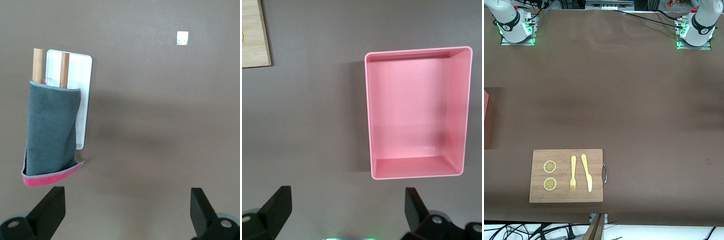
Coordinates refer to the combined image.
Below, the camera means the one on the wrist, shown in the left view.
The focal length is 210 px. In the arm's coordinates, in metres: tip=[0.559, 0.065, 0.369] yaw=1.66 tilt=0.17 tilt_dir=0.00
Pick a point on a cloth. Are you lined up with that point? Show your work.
Cloth: at (49, 135)
Where the gripper would land: (140, 96)
Offset right in the image ~ -0.180 m
Offset up in the image ~ -0.053 m
Image right, in the arm's axes = (cos(yaw), sin(yaw)) = (cos(1.66), sin(1.66)) = (-0.089, 0.996)
Image up, in the arm's axes = (-sin(yaw), cos(yaw)) = (-0.996, -0.089)
Move = offset right * image right + offset up * image up = -0.180 * (-0.089, 0.996) + (-0.053) * (-0.996, -0.089) = (0.069, -0.175) m
New position = tip + move = (0.559, 0.065) + (0.069, -0.175) = (0.628, -0.110) m
Distance to move = sqrt(0.069**2 + (-0.175)**2) = 0.188 m
Lined up (within 0.02 m)? 0.188 >= 0.02, so no
